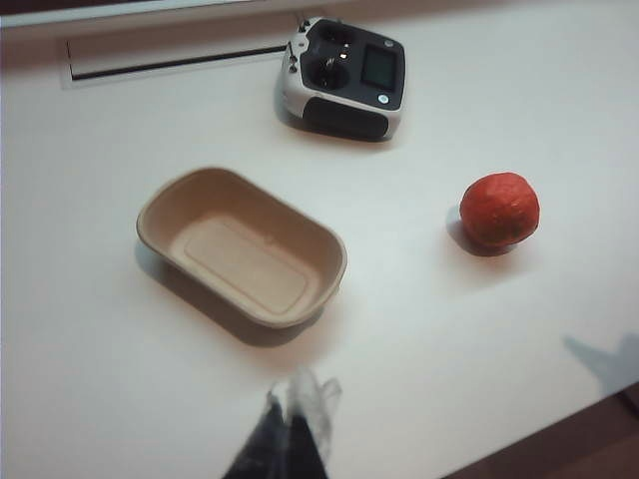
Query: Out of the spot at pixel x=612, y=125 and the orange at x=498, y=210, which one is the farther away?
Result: spot at pixel x=612, y=125
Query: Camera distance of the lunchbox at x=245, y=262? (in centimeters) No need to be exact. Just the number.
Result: 44
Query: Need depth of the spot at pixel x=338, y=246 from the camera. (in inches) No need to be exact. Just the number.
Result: 16
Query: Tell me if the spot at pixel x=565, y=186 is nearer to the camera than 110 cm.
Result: yes
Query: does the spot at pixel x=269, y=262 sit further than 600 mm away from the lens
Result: no
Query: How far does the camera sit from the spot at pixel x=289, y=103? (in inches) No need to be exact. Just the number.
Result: 21
